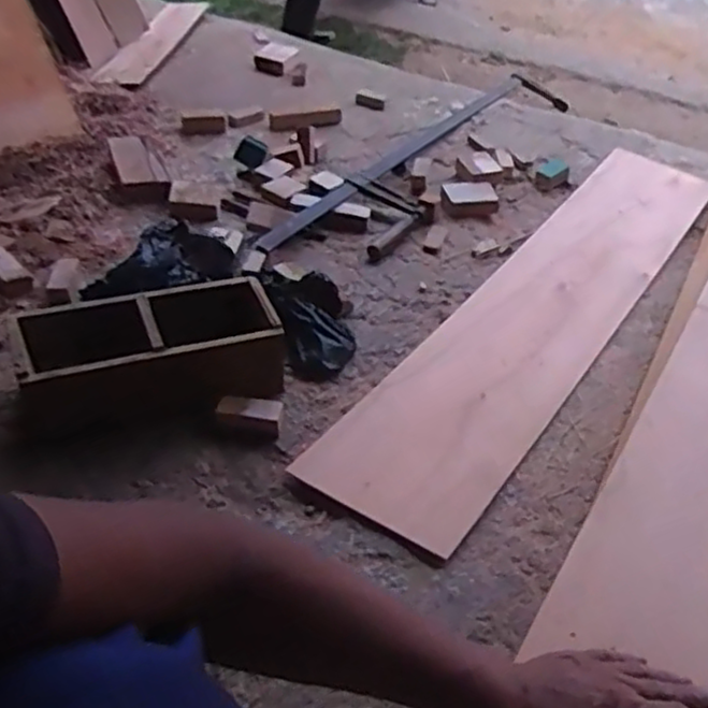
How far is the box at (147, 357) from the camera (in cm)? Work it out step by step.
Opposite edges: (16, 378), (283, 333)
Real span ~ 33.5 cm
Apparent span = sqrt((283 - 16)**2 + (378 - 333)**2) = 271 px
Focal length ~ 740 px
Depth = focal length * real span / apparent span = 740 * 33.5 / 271 = 91.5 cm
